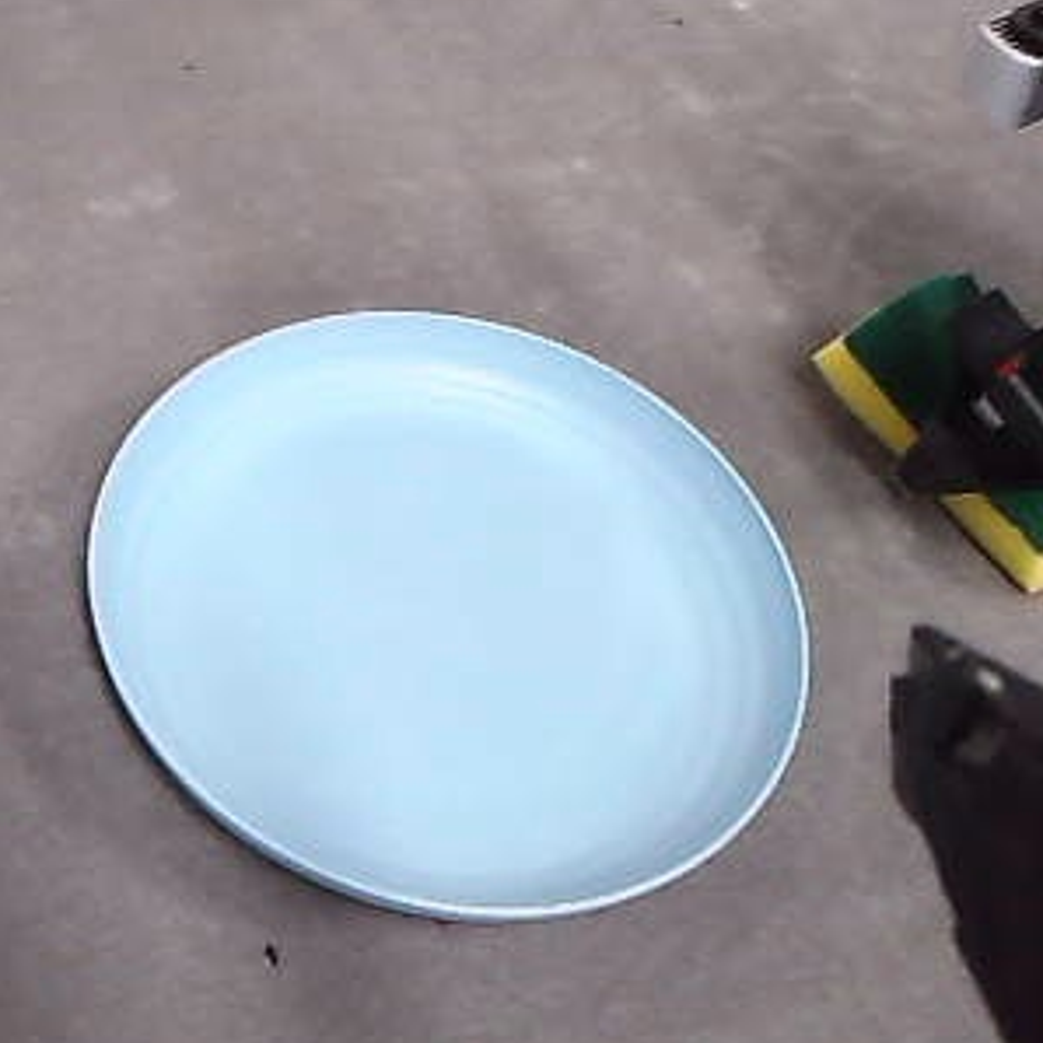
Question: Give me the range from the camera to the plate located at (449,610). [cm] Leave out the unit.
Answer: 45.3

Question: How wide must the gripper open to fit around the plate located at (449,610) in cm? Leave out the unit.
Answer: 19.9

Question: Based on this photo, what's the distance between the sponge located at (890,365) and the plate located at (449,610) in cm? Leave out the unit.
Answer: 17.6

